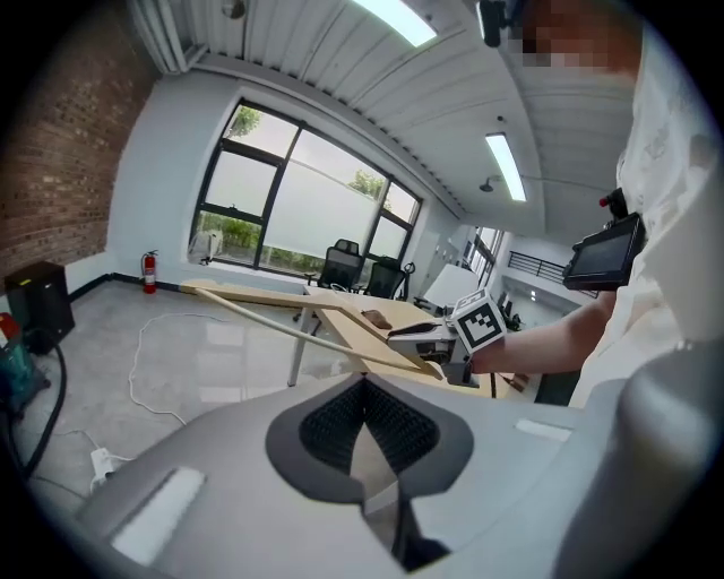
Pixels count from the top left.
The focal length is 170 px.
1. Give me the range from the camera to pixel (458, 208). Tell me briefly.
Roughly 3.37 m.
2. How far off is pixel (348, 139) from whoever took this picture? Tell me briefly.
Maybe 1.99 m.
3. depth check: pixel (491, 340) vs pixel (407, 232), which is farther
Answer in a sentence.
Pixel (407, 232) is deeper.
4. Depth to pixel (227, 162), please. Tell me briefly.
Maybe 1.51 m.
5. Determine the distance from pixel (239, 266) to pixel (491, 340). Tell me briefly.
Approximately 2.63 m.
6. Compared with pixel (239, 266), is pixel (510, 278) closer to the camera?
No
